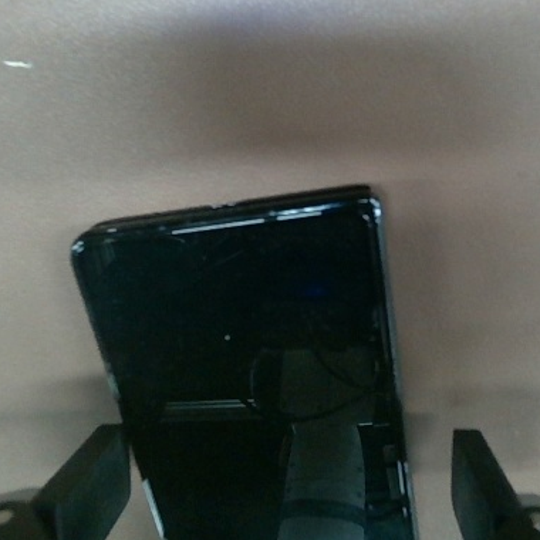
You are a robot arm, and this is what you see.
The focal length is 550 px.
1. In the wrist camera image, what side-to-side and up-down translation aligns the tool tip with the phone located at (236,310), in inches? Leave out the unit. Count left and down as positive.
(0.5, -1.8)
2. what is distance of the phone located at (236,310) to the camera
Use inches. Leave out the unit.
5.2
